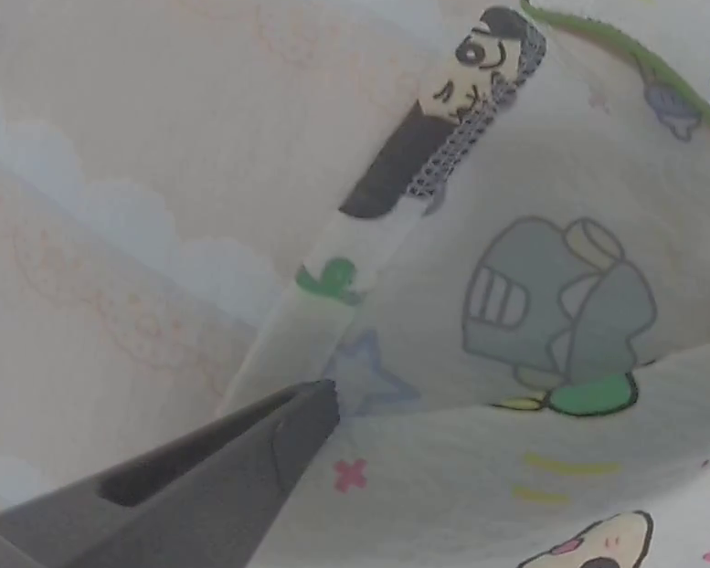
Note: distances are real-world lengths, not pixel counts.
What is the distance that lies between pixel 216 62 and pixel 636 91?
10.4 centimetres

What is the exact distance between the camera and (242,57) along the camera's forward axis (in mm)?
107

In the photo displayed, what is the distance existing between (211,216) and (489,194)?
0.062 m

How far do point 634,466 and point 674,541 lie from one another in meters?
0.032

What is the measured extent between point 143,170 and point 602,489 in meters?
0.127

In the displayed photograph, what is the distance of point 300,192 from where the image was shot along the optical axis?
107 millimetres

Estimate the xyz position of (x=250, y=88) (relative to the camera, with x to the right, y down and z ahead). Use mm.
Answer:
(-26, -43, 107)

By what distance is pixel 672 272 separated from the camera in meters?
0.098

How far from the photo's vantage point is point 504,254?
0.102 m

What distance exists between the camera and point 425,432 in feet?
0.347

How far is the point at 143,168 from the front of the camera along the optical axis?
0.111 meters

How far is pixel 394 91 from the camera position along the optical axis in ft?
0.339

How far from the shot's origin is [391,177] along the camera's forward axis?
0.341 feet

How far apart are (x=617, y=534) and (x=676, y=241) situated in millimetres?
76

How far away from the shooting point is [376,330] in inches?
4.20

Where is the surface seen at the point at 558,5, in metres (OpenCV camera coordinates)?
(0.046, -0.068, 0.094)

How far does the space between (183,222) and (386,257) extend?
0.046 metres

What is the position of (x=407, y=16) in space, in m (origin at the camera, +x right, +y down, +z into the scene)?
(0.009, -0.062, 0.102)
